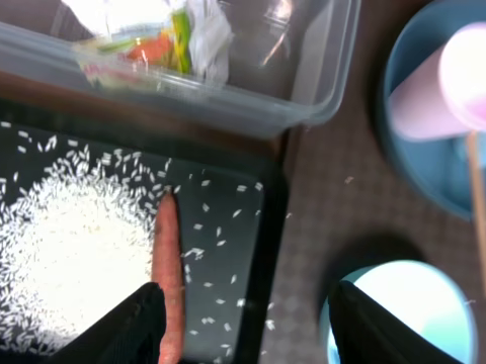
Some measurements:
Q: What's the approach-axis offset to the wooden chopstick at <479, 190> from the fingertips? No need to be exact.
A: About 0.16 meters.
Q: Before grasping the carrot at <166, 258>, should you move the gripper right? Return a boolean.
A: False
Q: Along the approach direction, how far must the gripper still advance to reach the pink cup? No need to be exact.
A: About 0.20 meters.
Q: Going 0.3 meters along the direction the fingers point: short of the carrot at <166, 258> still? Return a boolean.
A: False
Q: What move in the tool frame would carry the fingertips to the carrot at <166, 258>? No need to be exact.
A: Left by 0.06 meters, then down by 0.09 meters, then forward by 0.12 meters.
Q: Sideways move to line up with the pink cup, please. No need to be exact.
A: Right by 0.18 meters.
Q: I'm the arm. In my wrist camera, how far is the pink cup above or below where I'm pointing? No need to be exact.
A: Up by 0.02 meters.
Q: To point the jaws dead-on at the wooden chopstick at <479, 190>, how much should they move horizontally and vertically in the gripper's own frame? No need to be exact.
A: Right by 0.19 meters, then down by 0.05 meters.
